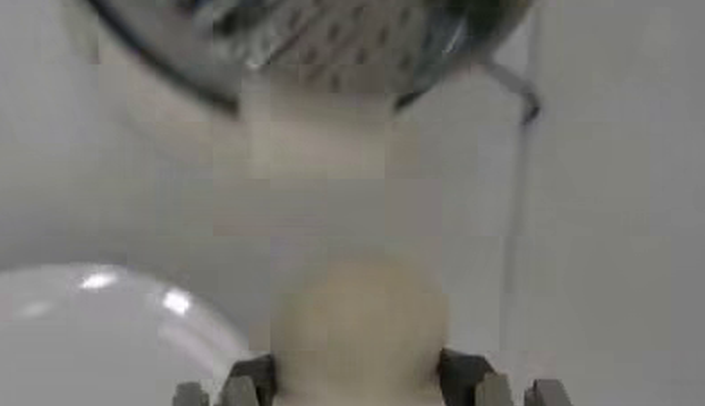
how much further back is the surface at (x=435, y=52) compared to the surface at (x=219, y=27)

The surface at (x=435, y=52) sits 60 millimetres further back.

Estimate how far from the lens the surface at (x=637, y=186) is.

About 476 millimetres from the camera.

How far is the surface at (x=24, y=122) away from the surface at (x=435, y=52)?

roughly 303 millimetres

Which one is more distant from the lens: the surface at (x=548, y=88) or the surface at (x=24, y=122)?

The surface at (x=548, y=88).

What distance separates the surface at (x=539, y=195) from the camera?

The surface at (x=539, y=195) sits about 578 millimetres away.

